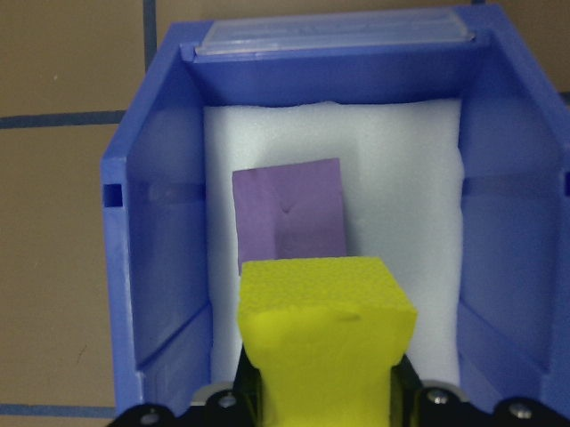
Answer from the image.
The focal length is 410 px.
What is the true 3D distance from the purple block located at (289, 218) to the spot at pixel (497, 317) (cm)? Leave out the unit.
12.3
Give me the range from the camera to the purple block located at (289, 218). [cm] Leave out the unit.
22.2
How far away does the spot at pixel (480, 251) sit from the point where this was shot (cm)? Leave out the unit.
24.4
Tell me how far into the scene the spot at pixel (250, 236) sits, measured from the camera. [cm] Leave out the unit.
22.5
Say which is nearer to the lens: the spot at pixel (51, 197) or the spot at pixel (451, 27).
spot at pixel (451, 27)
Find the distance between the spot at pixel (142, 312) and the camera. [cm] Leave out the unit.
19.5
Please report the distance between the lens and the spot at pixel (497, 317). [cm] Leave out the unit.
22.1
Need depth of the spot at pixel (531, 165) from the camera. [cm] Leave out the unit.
18.7
